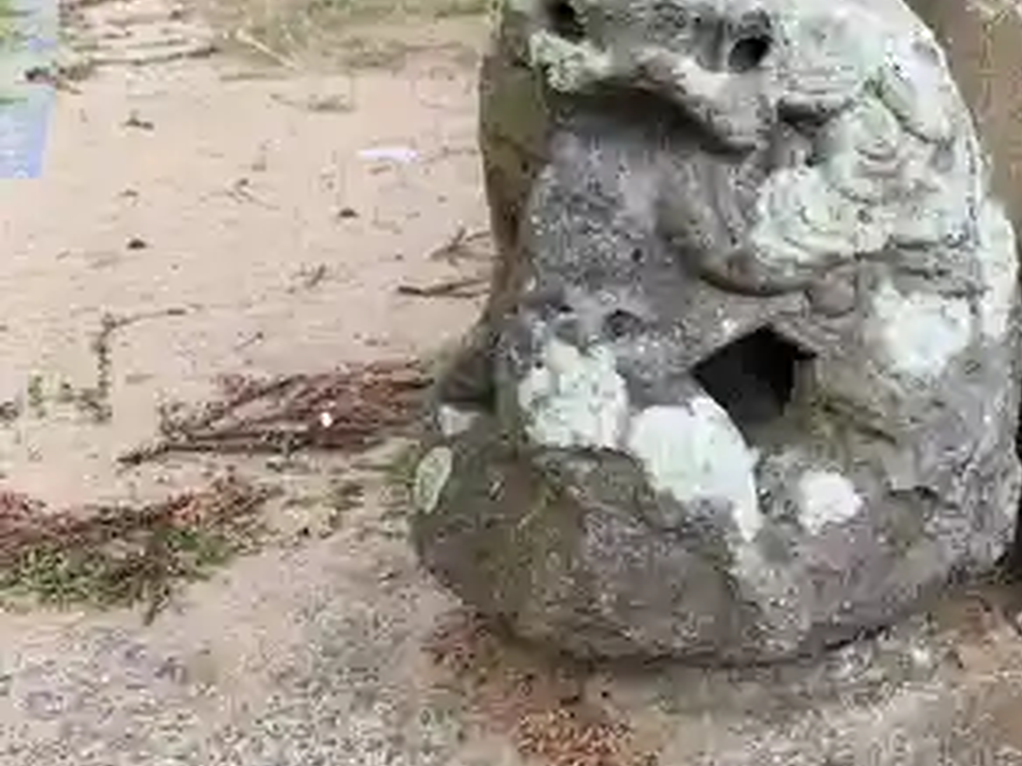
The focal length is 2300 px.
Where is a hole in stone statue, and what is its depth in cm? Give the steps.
Pixel: (754, 379)
Opposite edges: (715, 400), (803, 351)
Apparent span = sqrt((803 - 715)**2 + (400 - 351)**2) = 101 px
True span ~ 6.3 cm
Depth = focal length * true span / apparent span = 2300 * 6.3 / 101 = 143.5 cm
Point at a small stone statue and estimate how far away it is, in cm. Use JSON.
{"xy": [722, 292], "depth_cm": 137.4}
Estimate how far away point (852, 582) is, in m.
1.406
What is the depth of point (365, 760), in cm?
140.4
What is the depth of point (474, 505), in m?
1.414
